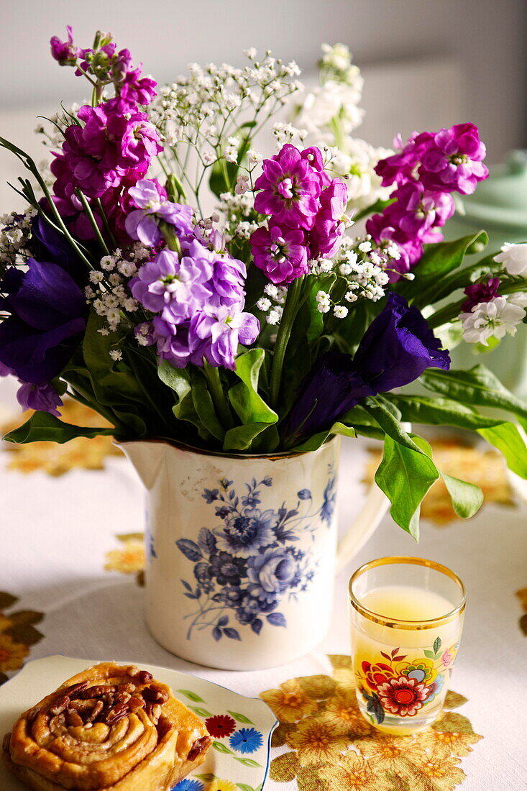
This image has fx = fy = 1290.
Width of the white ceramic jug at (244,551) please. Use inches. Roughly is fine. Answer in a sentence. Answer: The span of the white ceramic jug at (244,551) from edge to edge is 5 inches.
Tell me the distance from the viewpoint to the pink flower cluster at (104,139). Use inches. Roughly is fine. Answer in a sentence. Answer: From the viewpoint of this photo, the pink flower cluster at (104,139) is 27 inches away.
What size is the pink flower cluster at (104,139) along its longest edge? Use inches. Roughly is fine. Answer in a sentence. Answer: The physical length of the pink flower cluster at (104,139) comes to roughly 4 inches.
